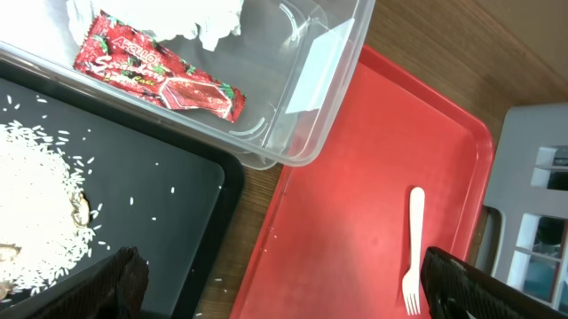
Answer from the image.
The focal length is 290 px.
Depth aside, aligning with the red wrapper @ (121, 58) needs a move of 0.13 meters to the left and 0.04 meters up.
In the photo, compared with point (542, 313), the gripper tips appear higher.
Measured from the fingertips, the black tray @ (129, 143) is 0.21 meters away.
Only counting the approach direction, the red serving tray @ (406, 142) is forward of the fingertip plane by 0.27 meters.
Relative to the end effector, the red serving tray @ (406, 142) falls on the right.
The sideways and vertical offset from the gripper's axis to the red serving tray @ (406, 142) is 0.16 meters to the right and 0.07 meters down.
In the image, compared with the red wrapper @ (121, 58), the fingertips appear lower.
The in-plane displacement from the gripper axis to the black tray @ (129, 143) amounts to 0.13 meters to the left and 0.02 meters down.
